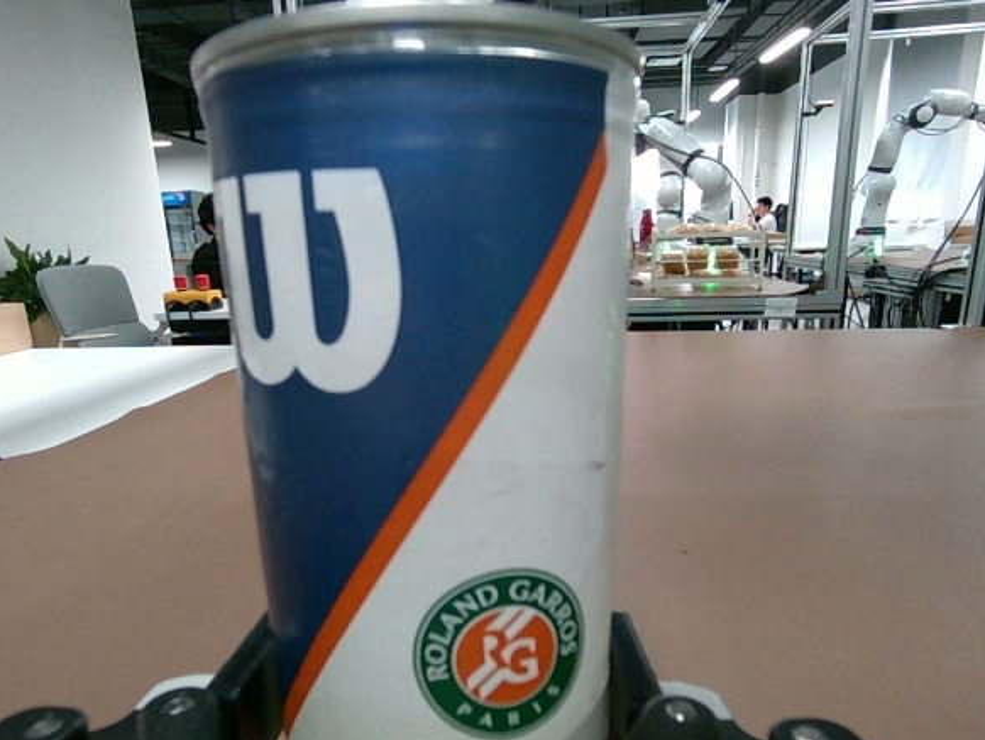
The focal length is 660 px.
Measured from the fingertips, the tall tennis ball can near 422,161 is 123 mm away.
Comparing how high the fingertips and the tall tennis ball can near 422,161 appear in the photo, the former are lower.
